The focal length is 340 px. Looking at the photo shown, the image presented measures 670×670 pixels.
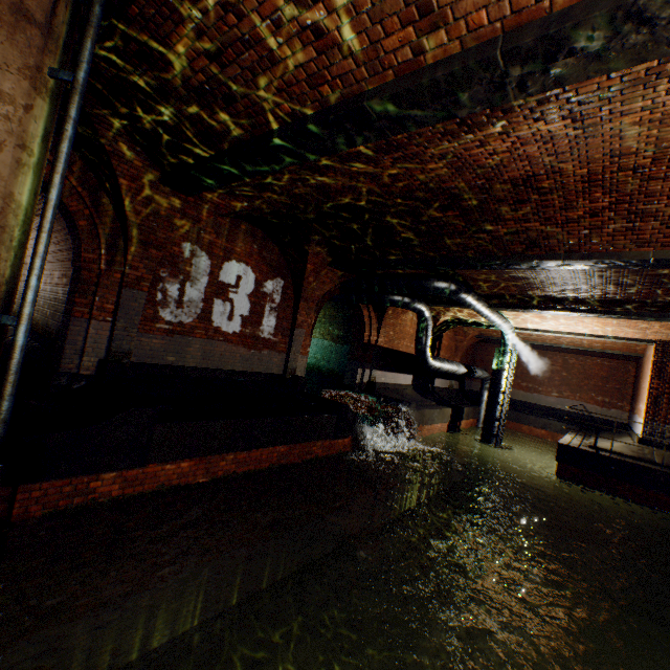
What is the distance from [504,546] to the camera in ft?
45.7

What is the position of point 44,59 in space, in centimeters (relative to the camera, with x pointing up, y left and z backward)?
(232, 245, -282)

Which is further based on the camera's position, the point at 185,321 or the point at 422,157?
the point at 185,321

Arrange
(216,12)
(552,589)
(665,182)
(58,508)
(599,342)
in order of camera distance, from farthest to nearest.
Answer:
(599,342) > (552,589) > (58,508) > (665,182) > (216,12)

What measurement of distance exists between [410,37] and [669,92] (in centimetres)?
239

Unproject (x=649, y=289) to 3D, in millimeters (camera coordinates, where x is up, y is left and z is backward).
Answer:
(1130, -7806, -8312)

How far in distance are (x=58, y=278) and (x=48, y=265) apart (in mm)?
1601

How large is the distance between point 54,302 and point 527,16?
511 inches

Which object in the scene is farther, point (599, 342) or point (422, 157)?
point (599, 342)

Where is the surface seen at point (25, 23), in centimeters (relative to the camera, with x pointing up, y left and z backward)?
(247, 245, -266)

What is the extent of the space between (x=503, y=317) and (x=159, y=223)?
1253 cm

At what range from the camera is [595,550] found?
1121 centimetres

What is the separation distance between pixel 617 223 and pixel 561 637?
1148 cm

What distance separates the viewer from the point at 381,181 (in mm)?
5660

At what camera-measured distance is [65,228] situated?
924 cm

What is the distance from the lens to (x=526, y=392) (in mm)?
23797

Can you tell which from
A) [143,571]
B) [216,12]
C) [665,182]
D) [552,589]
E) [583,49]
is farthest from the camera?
[552,589]

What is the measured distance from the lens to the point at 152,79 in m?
4.16

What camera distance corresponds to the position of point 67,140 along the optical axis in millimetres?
2857

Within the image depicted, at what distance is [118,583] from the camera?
5598 mm

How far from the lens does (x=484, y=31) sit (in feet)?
8.55

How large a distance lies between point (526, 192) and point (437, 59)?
3129 millimetres

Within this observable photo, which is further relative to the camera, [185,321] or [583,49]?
[185,321]
